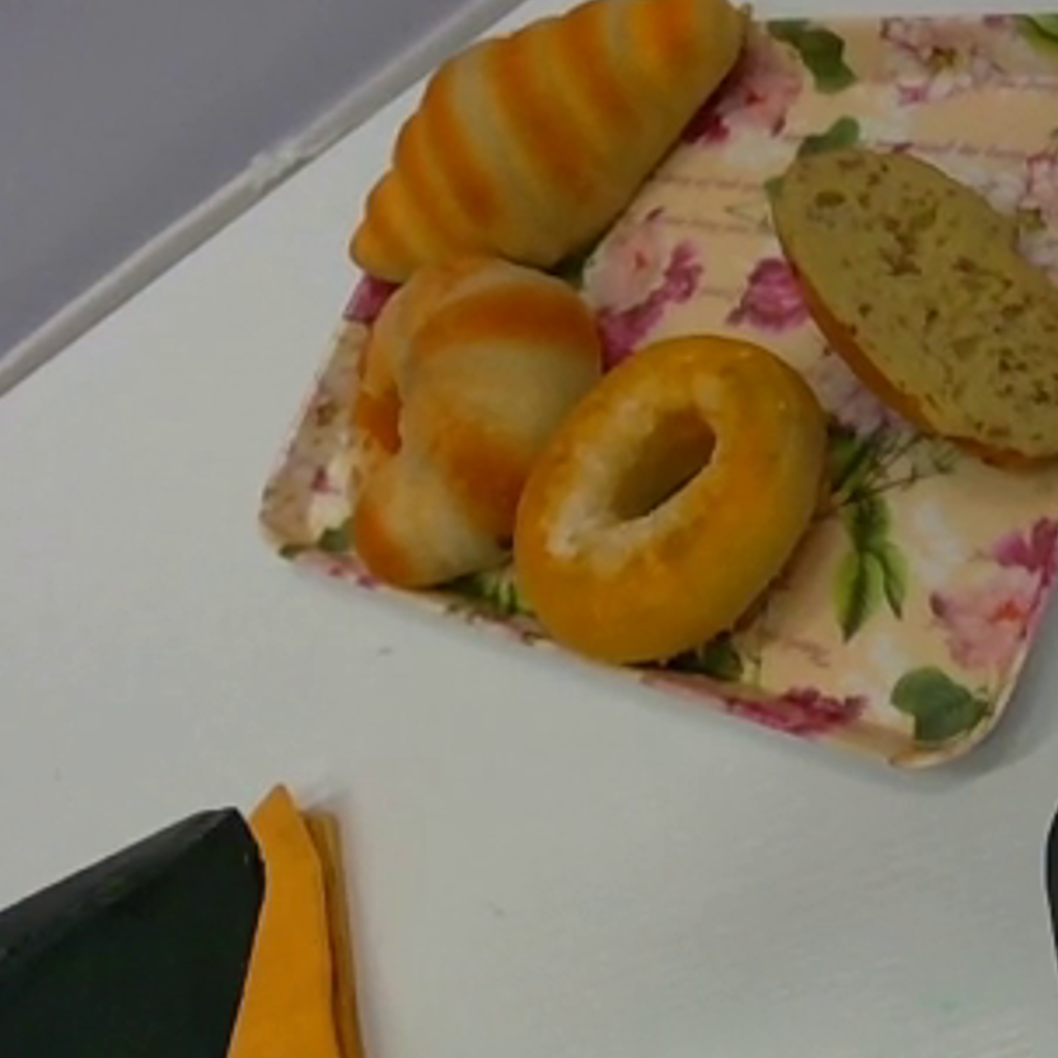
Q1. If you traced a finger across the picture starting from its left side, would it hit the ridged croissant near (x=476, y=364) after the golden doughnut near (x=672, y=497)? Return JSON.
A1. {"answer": "no"}

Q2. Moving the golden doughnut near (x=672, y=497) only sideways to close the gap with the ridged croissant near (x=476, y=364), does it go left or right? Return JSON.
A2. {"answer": "left"}

